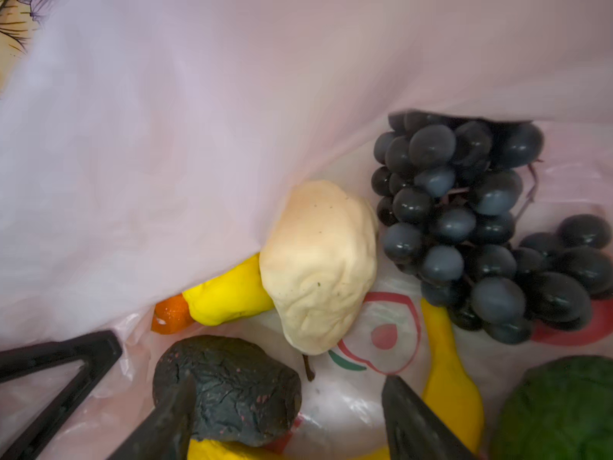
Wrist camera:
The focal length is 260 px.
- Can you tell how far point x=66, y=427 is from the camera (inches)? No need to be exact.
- 5 in
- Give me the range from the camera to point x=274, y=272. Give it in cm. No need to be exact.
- 12 cm
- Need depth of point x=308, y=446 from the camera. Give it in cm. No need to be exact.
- 14 cm
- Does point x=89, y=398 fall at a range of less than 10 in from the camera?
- yes
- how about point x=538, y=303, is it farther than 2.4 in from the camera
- yes
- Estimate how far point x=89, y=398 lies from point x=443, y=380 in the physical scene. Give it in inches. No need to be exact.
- 7 in
